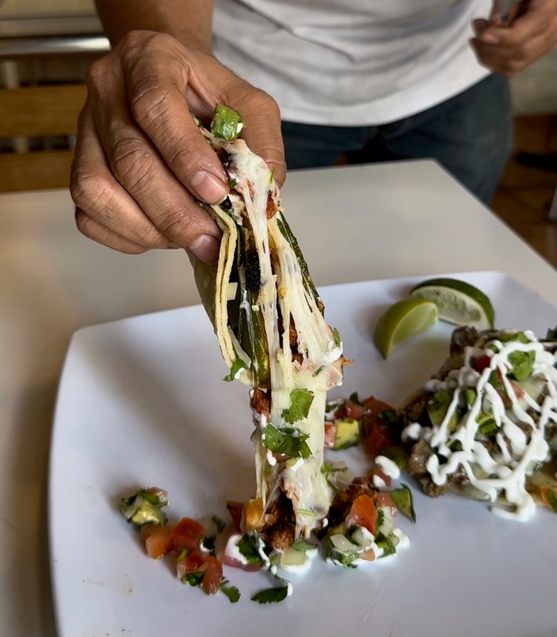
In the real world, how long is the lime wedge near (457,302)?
around 0.05 metres
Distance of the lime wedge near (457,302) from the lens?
About 0.63 metres from the camera.
